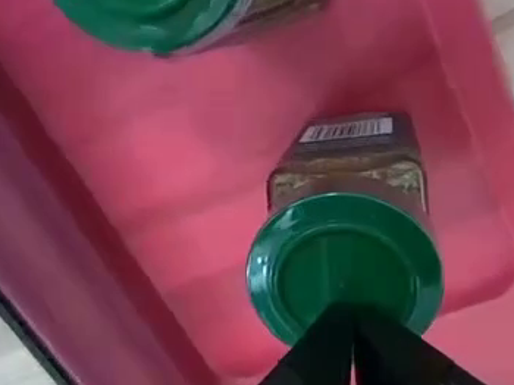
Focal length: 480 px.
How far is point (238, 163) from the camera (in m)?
0.211
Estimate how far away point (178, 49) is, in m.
0.091
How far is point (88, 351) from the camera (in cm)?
20.2
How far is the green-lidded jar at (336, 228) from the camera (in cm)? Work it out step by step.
True span ≈ 3.7 cm
Edge pixels: (257, 236), (426, 220)
Apparent span = √((426 - 257)² + (236 - 220)²) = 170 px
Depth = focal length · true span / apparent span = 480 · 3.7 / 170 = 10.4 cm
